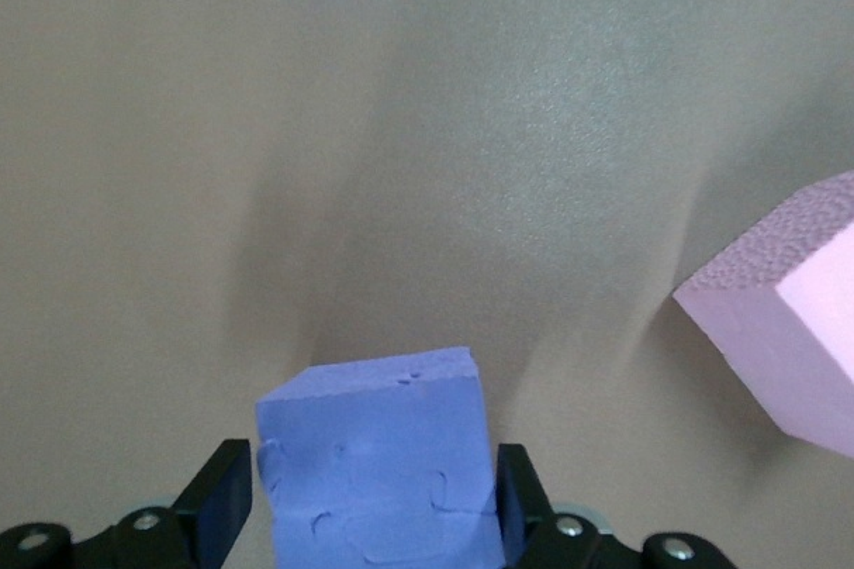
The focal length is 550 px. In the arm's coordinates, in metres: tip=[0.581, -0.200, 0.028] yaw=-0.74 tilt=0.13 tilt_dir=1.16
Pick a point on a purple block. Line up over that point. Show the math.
Purple block: at (376, 475)
Going straight down, the gripper lands at: (374, 481)
Error right in the picture ≈ 0.004 m
Error up in the picture ≈ 0.010 m
Picture right, in the arm's axes = (cos(yaw), sin(yaw)) = (cos(-0.74), sin(-0.74)) = (0.738, -0.674)
Picture up, in the arm's axes = (-sin(yaw), cos(yaw)) = (0.674, 0.738)
Move = error right · picture right + error up · picture up = 0.004 · (0.738, -0.674) + 0.010 · (0.674, 0.738) = (0.010, 0.005) m
Target = tip + move = (0.581, -0.200) + (0.010, 0.005) = (0.591, -0.195) m
Distance to move = √(0.010² + 0.005²) = 0.011 m
Lined up to begin with (within 0.02 m)? 0.011 < 0.02, so yes
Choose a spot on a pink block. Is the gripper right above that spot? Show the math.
Pink block: at (789, 338)
Going straight down, the gripper lands at: (374, 481)
Error right in the picture ≈ 0.114 m
Error up in the picture ≈ 0.042 m
Picture right, in the arm's axes = (cos(yaw), sin(yaw)) = (cos(-0.74), sin(-0.74)) = (0.738, -0.674)
Picture up, in the arm's axes = (-sin(yaw), cos(yaw)) = (0.674, 0.738)
Move = error right · picture right + error up · picture up = 0.114 · (0.738, -0.674) + 0.042 · (0.674, 0.738) = (0.112, -0.046) m
Target = tip + move = (0.581, -0.200) + (0.112, -0.046) = (0.693, -0.246) m
Distance to move = √(0.112² + (-0.046)²) = 0.121 m
Lined up (within 0.02 m)? 0.121 ≥ 0.02, so no
